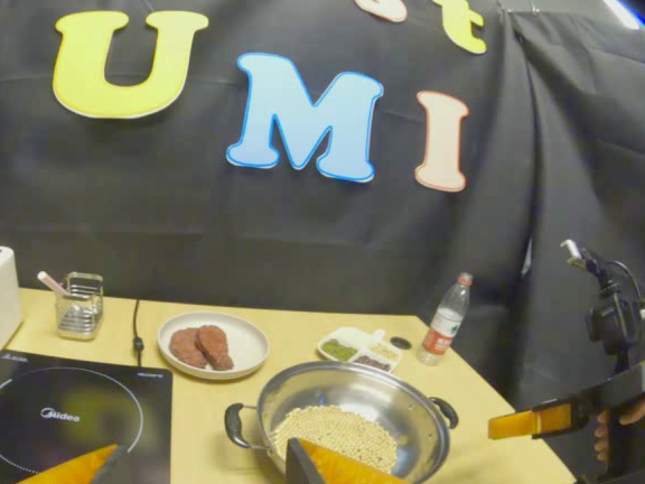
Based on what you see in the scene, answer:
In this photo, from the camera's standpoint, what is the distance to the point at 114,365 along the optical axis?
43.0 cm

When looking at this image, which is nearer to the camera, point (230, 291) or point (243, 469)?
point (243, 469)

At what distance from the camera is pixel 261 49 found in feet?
2.401

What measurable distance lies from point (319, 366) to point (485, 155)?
949 mm

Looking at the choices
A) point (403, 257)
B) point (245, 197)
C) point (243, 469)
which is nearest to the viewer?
point (243, 469)

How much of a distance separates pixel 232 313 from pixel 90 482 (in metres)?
0.750

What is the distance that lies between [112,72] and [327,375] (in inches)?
31.85

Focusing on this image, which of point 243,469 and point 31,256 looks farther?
point 31,256

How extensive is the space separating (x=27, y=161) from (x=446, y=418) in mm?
990

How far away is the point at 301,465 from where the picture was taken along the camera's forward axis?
121 millimetres

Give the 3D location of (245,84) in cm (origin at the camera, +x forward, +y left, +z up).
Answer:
(74.0, 14.7, 41.3)

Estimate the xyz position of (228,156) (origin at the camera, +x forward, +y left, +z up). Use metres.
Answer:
(0.767, 0.199, 0.222)

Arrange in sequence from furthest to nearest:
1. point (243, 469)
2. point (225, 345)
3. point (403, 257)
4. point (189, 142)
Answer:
point (403, 257) > point (189, 142) > point (225, 345) > point (243, 469)

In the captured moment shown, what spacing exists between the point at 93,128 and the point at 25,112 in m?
0.180

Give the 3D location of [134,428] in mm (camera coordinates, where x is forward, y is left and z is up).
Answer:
(328, 208, -254)

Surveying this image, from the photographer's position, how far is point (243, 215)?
820 mm

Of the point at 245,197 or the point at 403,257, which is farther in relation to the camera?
the point at 403,257

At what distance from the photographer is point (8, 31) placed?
1.505 feet

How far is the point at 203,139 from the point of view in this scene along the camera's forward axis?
73.5 cm

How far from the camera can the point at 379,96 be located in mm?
879

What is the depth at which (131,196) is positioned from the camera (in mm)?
701

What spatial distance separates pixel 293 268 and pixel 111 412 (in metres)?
0.618

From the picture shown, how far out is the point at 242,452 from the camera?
0.395 meters
